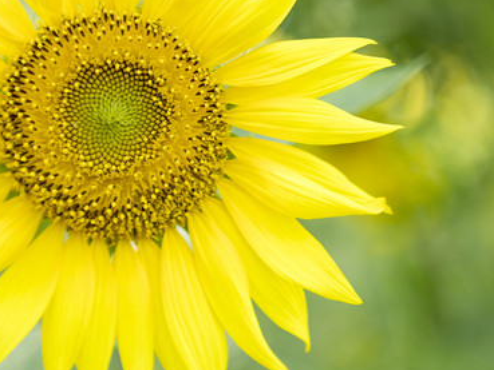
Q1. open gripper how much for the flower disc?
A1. Around 0.080 metres, I'd say.

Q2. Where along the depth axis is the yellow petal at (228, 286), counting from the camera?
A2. 0.380 metres from the camera.

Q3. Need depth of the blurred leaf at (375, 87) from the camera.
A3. 0.385 metres or so.

